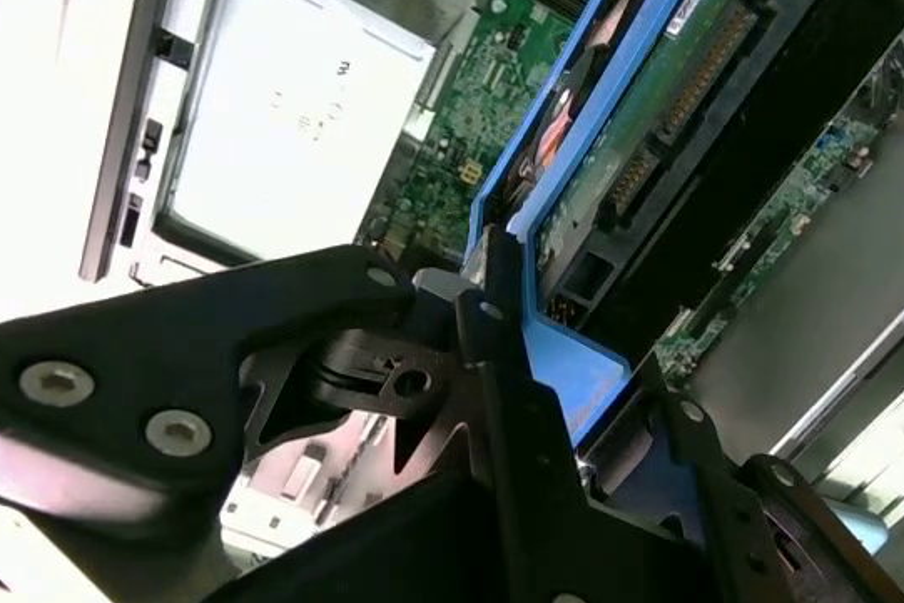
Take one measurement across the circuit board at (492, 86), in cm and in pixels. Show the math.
Actual span ≈ 16.4 cm
Edge pixels: (416, 245), (534, 0)
Span in the image = √((534 − 416)² + (245 − 0)²) = 272 px
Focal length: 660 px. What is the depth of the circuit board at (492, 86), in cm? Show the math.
Depth = focal length × actual span / span in the image = 660 × 16.4 / 272 = 39.8 cm
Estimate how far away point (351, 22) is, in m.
0.245
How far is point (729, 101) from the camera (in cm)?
11.9
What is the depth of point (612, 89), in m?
0.139
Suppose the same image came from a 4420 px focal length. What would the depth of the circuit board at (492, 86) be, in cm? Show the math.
Depth = focal length × actual span / span in the image = 4420 × 16.4 / 272 = 266.5 cm
